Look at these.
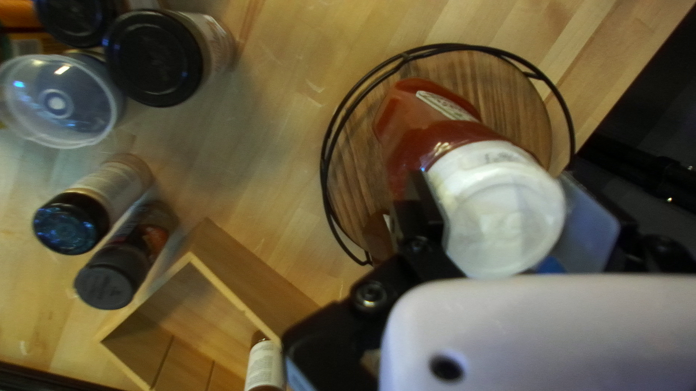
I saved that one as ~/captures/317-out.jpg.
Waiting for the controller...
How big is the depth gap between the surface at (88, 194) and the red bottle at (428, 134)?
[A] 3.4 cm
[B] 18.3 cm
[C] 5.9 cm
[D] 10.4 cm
D
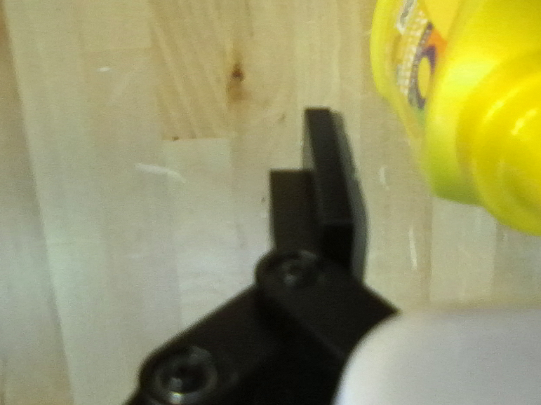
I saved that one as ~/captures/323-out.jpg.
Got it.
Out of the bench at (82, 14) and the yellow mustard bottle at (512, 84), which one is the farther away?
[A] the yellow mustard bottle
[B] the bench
B
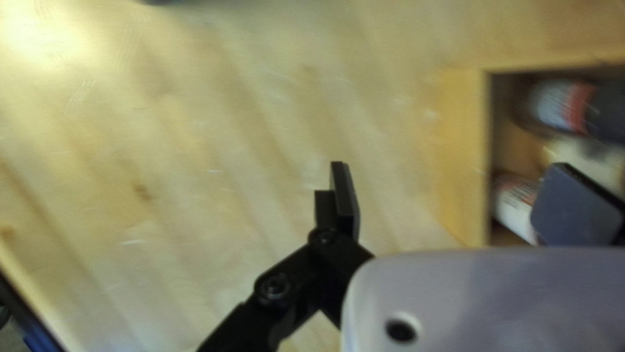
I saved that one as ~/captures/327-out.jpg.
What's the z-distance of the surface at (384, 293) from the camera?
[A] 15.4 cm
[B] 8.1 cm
B
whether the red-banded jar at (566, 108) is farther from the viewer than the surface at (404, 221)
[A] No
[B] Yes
A
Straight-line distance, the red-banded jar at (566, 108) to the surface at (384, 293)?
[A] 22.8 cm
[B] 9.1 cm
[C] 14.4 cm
A
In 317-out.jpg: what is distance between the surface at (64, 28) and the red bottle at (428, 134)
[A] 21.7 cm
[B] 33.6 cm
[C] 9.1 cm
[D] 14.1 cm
A
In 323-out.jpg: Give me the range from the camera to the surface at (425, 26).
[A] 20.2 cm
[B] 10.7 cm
A
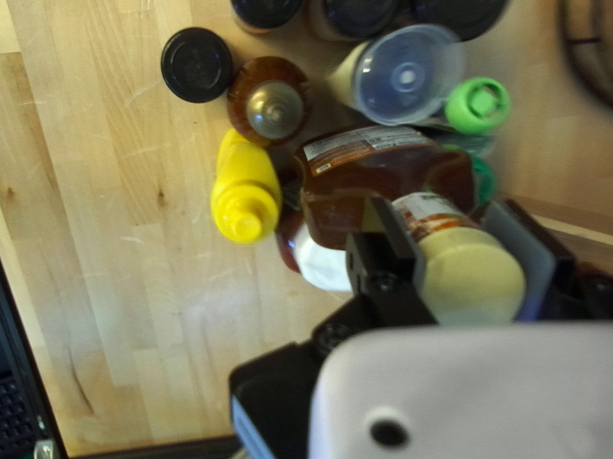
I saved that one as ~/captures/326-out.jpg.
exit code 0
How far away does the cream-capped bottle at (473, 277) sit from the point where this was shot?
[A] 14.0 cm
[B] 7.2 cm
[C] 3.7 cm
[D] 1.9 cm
A
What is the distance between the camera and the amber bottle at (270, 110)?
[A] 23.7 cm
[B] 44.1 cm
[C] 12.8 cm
A
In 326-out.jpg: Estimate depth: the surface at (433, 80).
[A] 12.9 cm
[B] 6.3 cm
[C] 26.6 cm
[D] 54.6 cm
C
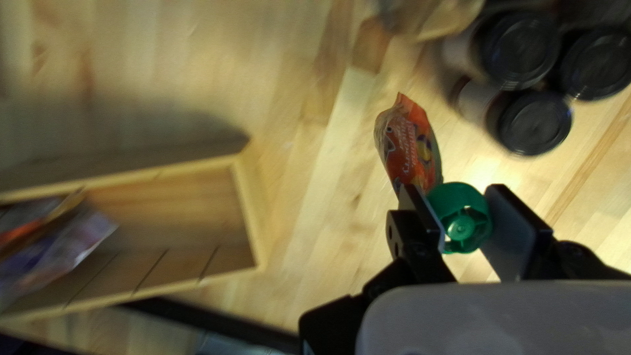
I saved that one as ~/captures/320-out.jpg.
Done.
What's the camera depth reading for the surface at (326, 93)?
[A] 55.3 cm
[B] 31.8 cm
B
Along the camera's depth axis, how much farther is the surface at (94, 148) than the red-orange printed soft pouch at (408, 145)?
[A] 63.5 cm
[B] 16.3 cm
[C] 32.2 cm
B
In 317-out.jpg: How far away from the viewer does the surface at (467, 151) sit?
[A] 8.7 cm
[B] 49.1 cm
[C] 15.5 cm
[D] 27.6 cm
C
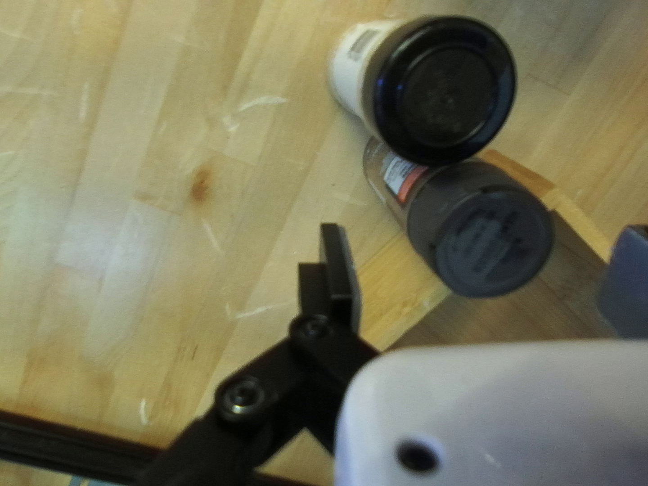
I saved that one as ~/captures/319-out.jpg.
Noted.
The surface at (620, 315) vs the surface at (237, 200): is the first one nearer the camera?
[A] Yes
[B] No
A
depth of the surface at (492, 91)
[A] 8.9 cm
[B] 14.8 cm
B
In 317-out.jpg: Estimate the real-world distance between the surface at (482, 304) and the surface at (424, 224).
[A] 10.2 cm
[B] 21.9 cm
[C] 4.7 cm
C
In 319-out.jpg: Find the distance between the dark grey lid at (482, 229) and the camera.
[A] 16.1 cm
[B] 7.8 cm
A
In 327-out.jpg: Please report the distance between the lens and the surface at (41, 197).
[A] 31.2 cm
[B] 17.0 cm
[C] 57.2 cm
A
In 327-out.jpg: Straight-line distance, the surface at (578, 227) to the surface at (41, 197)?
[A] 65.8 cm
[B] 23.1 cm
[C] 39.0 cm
C
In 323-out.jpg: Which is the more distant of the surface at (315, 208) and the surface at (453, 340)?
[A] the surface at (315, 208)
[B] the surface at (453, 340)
A
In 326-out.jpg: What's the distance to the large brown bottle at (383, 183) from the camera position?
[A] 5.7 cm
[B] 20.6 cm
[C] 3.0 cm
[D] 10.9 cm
B
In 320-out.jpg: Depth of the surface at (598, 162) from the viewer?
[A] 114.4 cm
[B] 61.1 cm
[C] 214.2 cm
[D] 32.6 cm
D
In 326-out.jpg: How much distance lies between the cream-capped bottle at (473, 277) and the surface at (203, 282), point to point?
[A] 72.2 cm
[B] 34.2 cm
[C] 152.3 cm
B
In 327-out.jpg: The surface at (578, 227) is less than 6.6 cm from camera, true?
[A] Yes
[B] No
B
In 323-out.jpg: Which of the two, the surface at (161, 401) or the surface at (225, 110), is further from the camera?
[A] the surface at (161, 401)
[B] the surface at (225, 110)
B
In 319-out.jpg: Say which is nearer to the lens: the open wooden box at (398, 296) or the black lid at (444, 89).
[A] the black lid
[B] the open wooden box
A
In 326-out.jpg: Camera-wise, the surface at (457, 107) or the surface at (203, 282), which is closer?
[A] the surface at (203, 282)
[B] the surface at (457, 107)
B
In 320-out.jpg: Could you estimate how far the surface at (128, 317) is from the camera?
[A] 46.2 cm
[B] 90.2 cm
A
